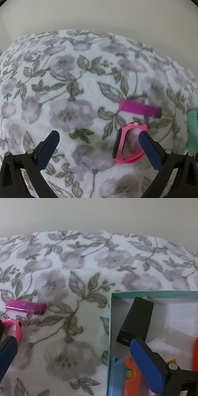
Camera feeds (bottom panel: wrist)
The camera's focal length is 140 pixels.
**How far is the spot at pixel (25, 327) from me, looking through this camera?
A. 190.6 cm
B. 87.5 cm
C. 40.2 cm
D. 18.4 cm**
D.

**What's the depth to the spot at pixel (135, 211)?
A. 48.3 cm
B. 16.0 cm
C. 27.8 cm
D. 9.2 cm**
C.

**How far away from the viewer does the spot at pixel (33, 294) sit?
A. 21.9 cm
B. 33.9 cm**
A.

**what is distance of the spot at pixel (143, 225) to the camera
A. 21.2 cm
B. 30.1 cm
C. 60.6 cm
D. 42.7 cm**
B.

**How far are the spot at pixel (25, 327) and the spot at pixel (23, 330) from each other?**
0.5 cm.

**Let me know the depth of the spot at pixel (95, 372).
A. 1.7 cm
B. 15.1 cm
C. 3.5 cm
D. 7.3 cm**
B.

